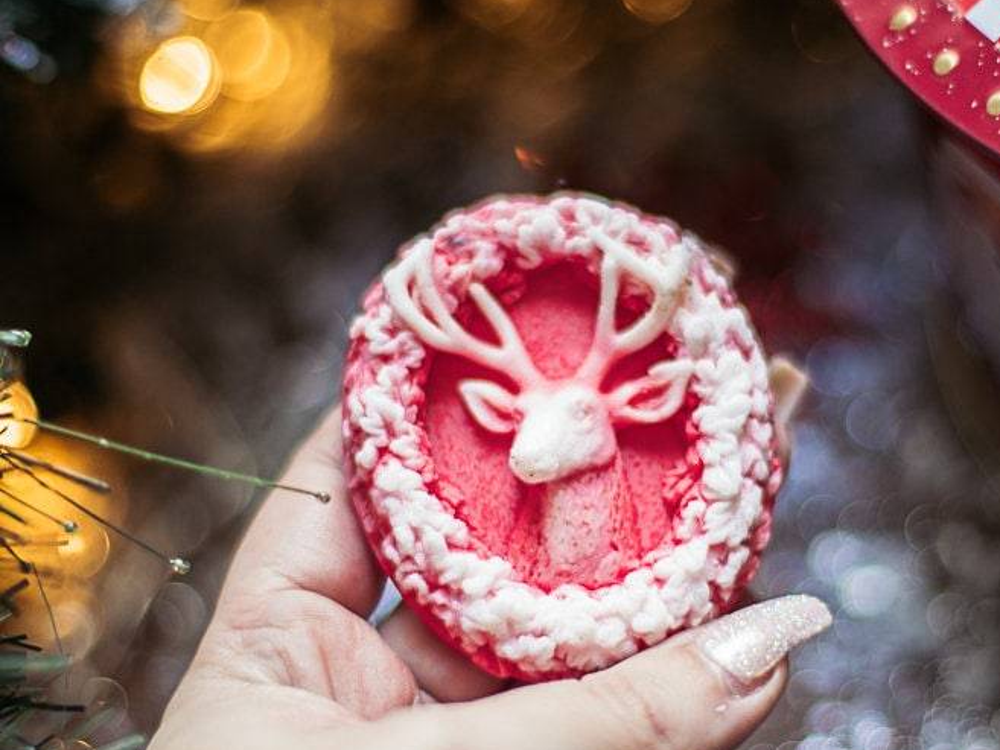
Question: Give me the longest visible dimension of the antler near (647, 320). Measure in cm.
Answer: 2.5 centimeters

Question: I'd like to know the width of the white wreath border near (457, 549). Measure in cm.
Answer: 6.4 centimeters

Question: Can the hand, opened 10 centimeters, get around the pink soap near (557, 431)? Answer yes or no.
Answer: Yes

